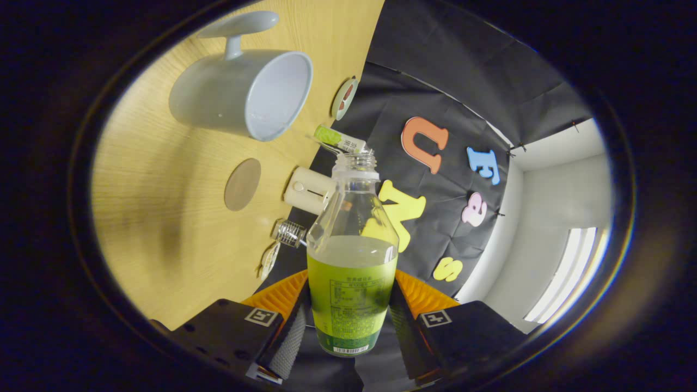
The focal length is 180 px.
What is the distance between the camera and the point at (493, 140) in centimetres? Leave out the unit.

96.9

How far from the camera would you say the point at (471, 292) is in centimetres? Leave out the unit.

105.8

What's the length of the vector from the point at (300, 287) to the point at (383, 283) in centimetres? Leave out the unit.

5.6

Please identify which of the point at (237, 155) and the point at (402, 215) is nearest the camera.

point at (237, 155)

